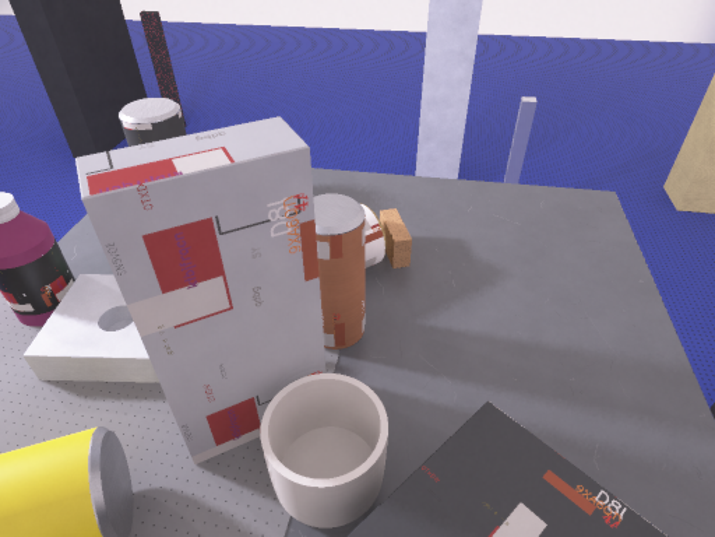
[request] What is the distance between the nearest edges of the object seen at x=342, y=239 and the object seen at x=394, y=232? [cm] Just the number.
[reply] 8.0
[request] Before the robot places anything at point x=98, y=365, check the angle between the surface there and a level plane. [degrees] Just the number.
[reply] 90
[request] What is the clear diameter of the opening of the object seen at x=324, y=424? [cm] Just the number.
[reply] 7.2
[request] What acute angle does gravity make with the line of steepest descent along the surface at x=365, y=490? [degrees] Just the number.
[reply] 1
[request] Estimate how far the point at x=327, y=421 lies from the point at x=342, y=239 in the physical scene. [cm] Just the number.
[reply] 13.9
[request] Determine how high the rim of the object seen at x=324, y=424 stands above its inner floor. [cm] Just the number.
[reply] 5.7
